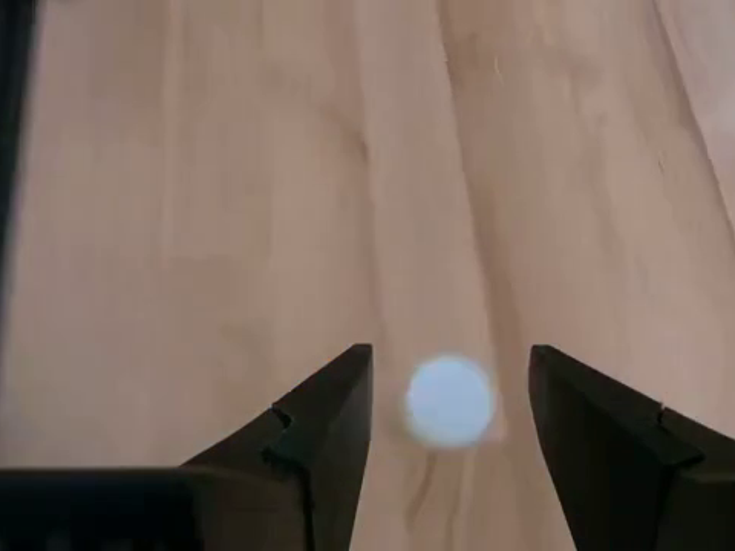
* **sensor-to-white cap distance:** 14.9 cm.
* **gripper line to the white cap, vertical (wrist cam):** Down 3.1 cm.
